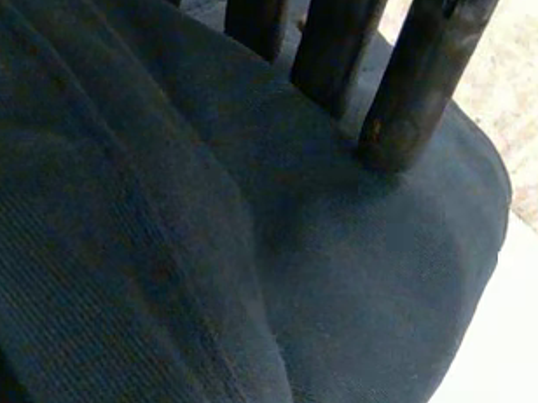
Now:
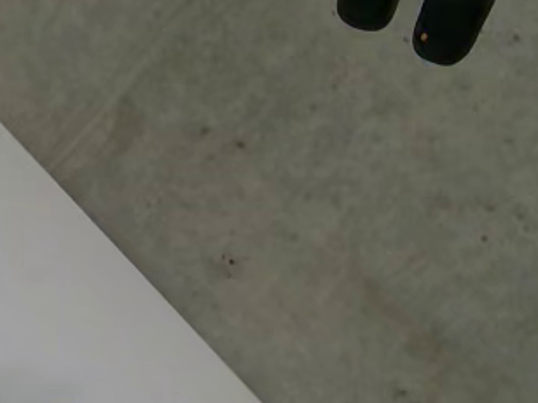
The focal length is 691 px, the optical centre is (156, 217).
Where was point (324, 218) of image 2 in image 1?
out of view
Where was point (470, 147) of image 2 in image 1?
out of view
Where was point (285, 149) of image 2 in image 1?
out of view
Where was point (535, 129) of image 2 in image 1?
out of view
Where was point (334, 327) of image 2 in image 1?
out of view
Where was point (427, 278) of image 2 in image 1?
out of view
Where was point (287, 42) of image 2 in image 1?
out of view
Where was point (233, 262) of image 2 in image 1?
out of view
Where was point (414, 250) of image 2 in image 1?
out of view
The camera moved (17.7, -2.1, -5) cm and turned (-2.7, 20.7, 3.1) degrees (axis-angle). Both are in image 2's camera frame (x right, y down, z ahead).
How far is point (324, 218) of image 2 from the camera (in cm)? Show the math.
Same point in image 1: out of view, so can't triangulate
Depth by eye: about 66.1 cm
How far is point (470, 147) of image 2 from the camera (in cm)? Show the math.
Same point in image 1: out of view, so can't triangulate
Depth by eye: about 61.6 cm
